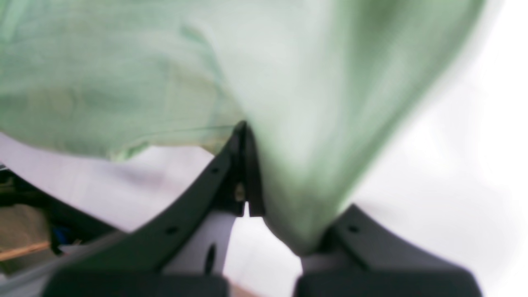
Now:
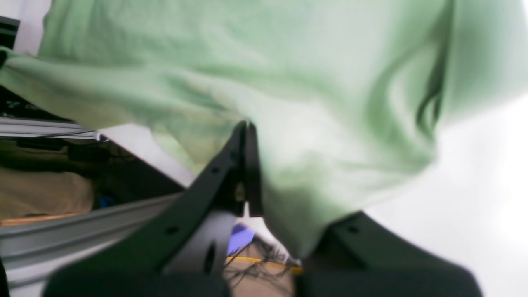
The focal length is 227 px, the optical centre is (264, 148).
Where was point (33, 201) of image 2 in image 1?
out of view
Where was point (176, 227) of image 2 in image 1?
on the gripper
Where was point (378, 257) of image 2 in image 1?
on the gripper
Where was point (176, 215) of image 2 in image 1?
on the gripper
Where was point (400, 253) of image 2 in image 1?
on the gripper
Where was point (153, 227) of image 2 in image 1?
on the gripper
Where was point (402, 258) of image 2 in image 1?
on the gripper
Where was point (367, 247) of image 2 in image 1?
on the gripper
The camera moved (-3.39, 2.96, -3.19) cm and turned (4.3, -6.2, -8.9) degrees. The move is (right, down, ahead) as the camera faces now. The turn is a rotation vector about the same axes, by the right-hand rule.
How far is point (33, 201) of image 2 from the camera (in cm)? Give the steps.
Match in image 1: out of view, so can't triangulate
Depth by eye ~ 76.2 cm
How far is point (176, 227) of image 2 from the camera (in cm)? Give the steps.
Match in image 1: it moves with the camera, so can't triangulate
Depth by eye ~ 5.9 cm
